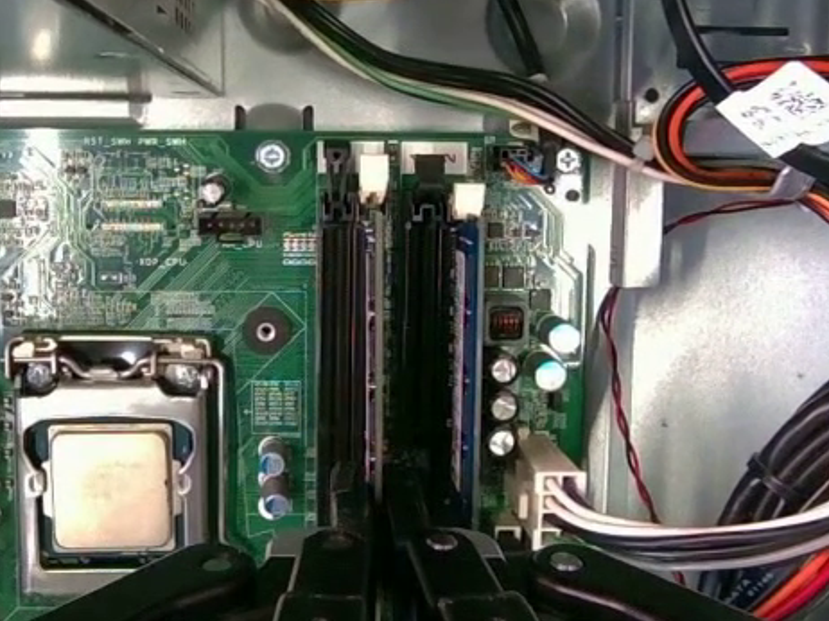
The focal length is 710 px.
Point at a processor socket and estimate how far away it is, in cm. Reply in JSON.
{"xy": [108, 501], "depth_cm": 17.4}
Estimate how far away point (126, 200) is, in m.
0.175
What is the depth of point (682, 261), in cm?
19.5
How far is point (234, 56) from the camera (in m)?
0.183
